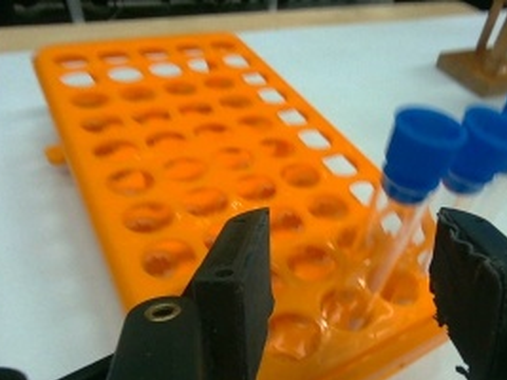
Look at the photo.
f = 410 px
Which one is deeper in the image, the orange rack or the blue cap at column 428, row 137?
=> The orange rack is further away.
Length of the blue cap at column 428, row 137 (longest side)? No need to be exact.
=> Around 2 centimeters long.
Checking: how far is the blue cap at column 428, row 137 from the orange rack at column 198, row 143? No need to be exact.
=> Roughly 13 centimeters in a straight line.
